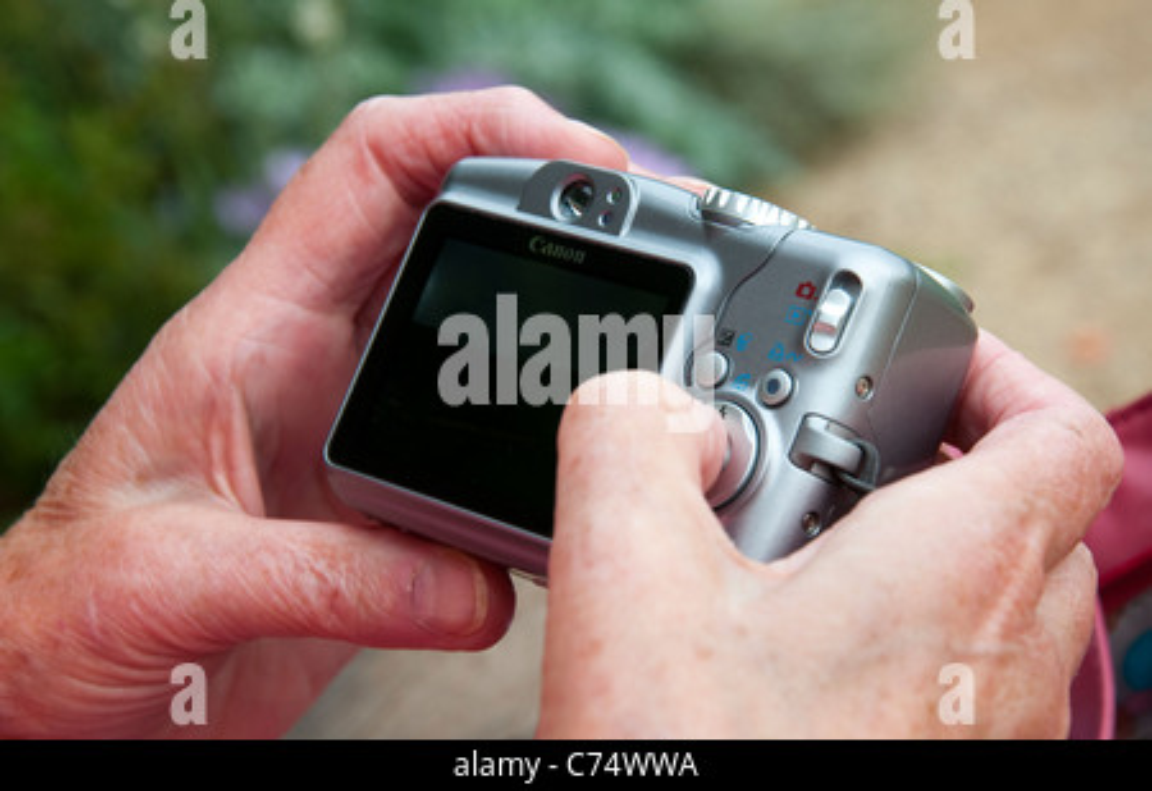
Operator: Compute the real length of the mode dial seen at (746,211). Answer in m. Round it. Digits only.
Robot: 0.02
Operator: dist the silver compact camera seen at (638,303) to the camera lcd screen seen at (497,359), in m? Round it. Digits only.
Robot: 0.03
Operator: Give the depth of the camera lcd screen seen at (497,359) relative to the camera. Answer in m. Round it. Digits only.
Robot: 0.32
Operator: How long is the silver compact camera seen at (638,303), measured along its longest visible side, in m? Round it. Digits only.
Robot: 0.10
